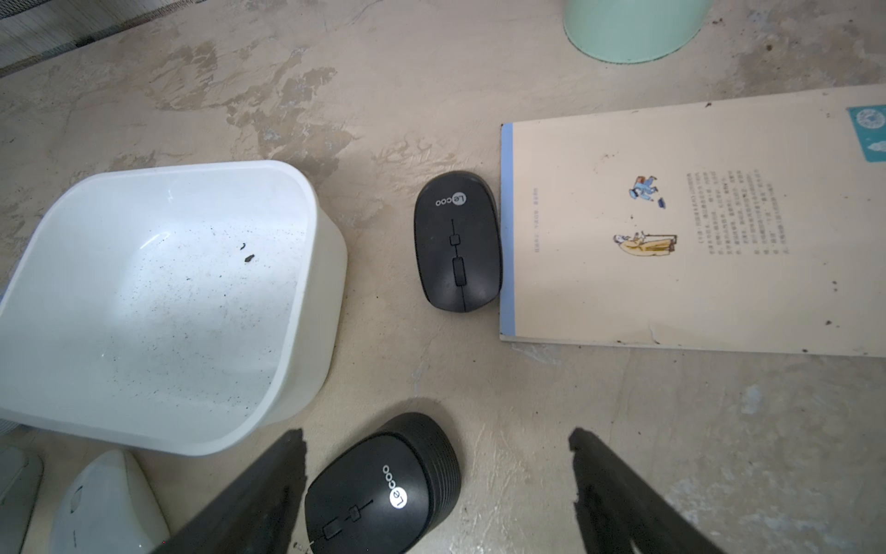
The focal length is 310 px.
With depth held fixed, what translation aligns the gripper with the mint-green pencil cup at [623, 31]? Round it. Don't use digits. thirteen centimetres right, then fourteen centimetres up
fingers -> the black mouse at [457, 222]: lateral, vertical, depth? Round it. Don't use digits. one centimetre right, then two centimetres up, then fourteen centimetres forward
How far forward is the mint-green pencil cup at [623, 31], measured from the fingertips along where the gripper points? Round it. Don't use digits. twenty-two centimetres
